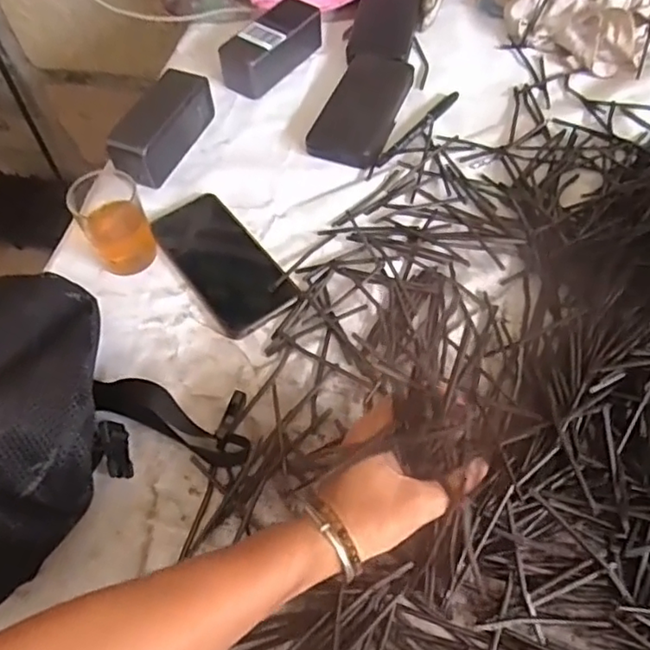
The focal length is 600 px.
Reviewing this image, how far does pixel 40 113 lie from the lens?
129.8 cm

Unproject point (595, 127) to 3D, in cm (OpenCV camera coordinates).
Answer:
(28.6, -20.9, 63.2)

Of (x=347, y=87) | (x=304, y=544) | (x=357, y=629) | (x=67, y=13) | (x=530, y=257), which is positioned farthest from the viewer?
(x=67, y=13)

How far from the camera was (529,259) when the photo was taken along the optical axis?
0.544 meters

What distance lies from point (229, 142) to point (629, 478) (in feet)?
1.668

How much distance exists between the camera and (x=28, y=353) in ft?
1.390

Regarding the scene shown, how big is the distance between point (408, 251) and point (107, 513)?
0.339 m

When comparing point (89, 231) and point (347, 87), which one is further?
point (347, 87)

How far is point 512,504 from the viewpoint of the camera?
1.368ft

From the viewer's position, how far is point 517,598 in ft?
1.292

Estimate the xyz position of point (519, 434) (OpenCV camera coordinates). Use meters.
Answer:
(0.148, 0.083, 0.455)

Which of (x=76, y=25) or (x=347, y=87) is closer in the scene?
(x=347, y=87)

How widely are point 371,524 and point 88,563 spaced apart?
0.679ft

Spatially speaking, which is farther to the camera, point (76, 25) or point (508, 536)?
point (76, 25)

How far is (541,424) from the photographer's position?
1.476 ft

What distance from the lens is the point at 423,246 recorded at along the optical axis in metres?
0.564

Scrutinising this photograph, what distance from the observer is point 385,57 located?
2.279ft

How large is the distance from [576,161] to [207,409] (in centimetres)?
43.5

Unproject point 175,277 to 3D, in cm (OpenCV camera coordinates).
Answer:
(-14.1, -4.4, 56.4)

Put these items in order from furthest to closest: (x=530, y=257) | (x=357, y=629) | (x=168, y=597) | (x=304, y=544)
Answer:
(x=530, y=257) > (x=357, y=629) > (x=304, y=544) > (x=168, y=597)

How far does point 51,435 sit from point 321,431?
0.193 meters

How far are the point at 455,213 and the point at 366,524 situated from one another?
1.126 ft

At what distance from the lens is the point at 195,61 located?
2.449ft
